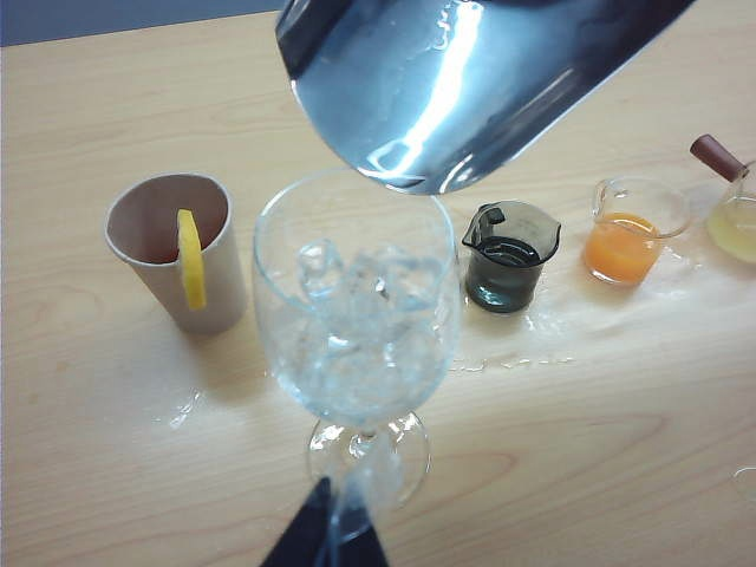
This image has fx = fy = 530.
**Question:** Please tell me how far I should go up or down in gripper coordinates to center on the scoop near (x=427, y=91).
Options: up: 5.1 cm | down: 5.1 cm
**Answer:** up: 5.1 cm

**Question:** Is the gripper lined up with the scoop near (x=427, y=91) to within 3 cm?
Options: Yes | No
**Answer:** No

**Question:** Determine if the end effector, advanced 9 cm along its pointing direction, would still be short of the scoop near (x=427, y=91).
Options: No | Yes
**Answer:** Yes

